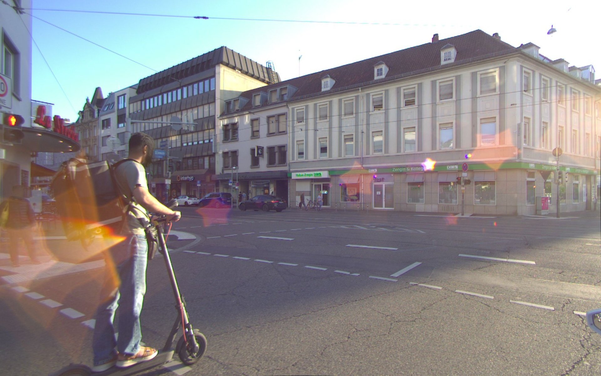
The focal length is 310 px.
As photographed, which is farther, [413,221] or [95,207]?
[413,221]

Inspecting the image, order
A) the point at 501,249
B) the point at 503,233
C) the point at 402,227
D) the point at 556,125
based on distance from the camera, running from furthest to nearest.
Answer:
the point at 556,125 → the point at 402,227 → the point at 503,233 → the point at 501,249

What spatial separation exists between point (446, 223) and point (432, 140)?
13.4 metres

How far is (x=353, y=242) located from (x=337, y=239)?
679mm

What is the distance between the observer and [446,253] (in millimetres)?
7420

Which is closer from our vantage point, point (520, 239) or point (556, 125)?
point (520, 239)

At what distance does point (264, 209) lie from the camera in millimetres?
24438

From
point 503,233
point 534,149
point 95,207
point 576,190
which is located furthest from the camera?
point 576,190

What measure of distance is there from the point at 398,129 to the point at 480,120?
6.25 meters

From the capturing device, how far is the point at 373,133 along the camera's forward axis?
28.8 metres

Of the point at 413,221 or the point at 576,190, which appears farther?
the point at 576,190

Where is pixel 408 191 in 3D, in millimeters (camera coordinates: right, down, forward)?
(9146, 88, 26565)

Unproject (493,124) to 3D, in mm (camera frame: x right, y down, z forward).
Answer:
(14269, -4701, 23088)

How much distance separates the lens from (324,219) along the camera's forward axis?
1636 cm

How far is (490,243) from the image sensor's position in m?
8.70

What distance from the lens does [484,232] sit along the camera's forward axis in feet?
36.0

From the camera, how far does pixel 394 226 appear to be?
41.5 feet

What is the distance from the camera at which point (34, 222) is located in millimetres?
1860

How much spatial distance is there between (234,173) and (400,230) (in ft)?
93.0

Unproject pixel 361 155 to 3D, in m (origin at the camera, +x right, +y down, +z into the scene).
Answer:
(5.50, -3.13, 29.06)

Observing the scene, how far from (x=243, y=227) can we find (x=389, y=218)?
7804 mm

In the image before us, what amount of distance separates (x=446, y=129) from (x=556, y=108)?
9892 mm

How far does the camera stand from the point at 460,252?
293 inches
